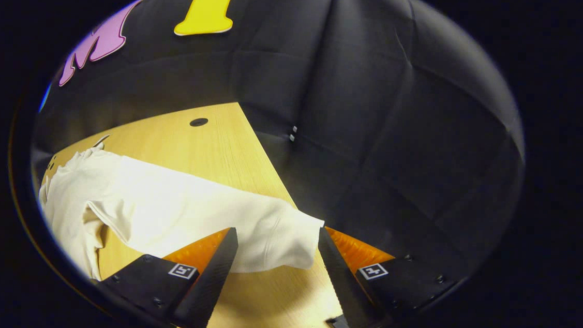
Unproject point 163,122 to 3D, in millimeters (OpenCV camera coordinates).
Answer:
(-401, -148, 393)

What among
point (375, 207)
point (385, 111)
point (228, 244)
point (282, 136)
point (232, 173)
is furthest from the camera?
point (282, 136)

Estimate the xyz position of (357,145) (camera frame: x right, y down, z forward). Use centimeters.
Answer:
(17.8, -5.5, 42.0)

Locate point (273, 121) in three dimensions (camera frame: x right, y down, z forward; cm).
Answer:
(-6.9, -18.7, 62.6)

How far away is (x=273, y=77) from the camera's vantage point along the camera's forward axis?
50.2 centimetres

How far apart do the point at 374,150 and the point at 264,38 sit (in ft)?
1.659

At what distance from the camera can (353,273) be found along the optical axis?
0.229 feet

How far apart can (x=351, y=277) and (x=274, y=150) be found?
25.23 inches

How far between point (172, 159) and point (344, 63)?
506 millimetres

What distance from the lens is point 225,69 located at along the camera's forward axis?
0.426 metres

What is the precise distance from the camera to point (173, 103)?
1.408 feet

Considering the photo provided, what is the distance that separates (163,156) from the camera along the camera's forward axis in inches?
10.89

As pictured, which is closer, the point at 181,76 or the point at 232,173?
the point at 232,173

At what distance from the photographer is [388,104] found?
0.321 metres

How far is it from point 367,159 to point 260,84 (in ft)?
1.457

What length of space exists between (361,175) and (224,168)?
13.79 inches

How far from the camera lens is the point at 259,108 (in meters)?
0.578

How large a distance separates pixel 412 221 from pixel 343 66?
0.511 m

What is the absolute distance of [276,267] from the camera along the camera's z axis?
0.511 feet

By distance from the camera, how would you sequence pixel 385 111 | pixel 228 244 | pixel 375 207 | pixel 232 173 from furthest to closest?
pixel 375 207 > pixel 385 111 > pixel 232 173 > pixel 228 244

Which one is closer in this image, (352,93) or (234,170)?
(234,170)

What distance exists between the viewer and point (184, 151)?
0.983 ft

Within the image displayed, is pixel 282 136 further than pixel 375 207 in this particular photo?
Yes
